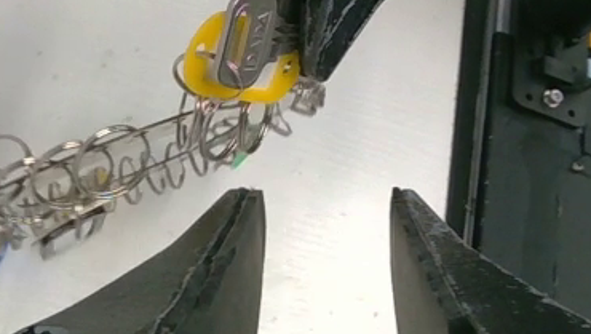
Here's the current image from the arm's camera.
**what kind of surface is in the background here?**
a plain white surface

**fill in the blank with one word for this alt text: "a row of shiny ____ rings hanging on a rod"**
metal

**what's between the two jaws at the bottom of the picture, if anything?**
nothing, they're open and empty

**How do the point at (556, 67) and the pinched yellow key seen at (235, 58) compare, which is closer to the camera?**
the pinched yellow key seen at (235, 58)

